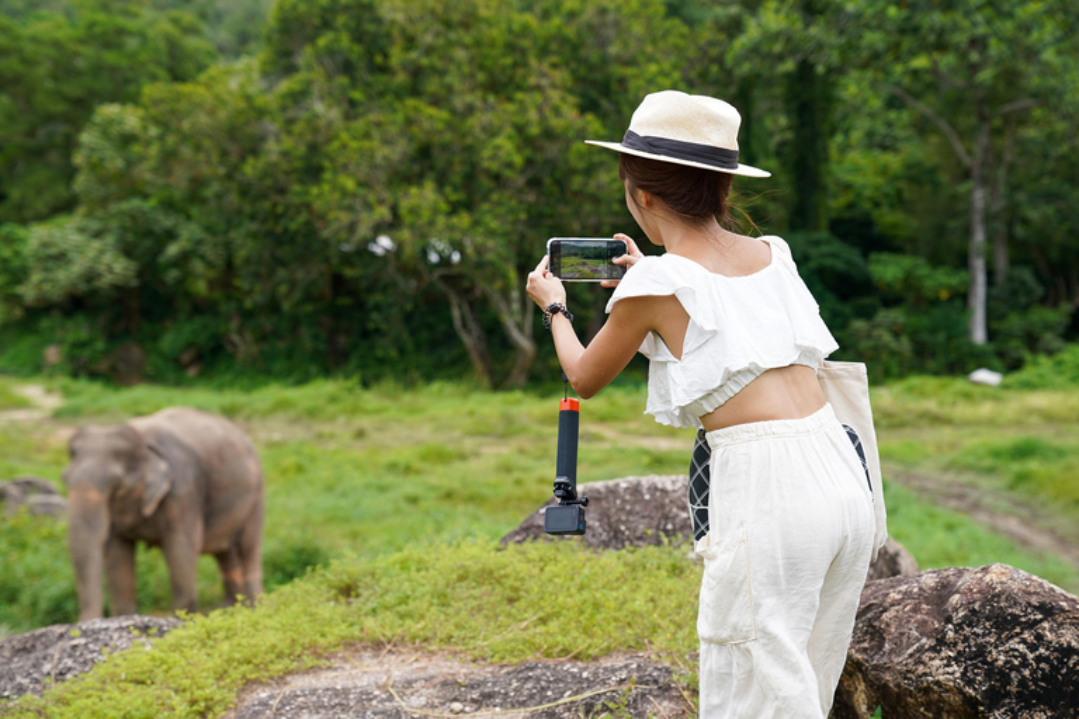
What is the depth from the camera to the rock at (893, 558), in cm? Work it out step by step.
Opposite edges: (868, 570), (920, 569)
Real span across the view: about 22.6 cm
Apparent span = sqrt((920 - 868)^2 + (570 - 569)^2) = 52 px
Focal length: about 880 px
Distance = focal length * real span / apparent span = 880 * 22.6 / 52 = 382.5 cm
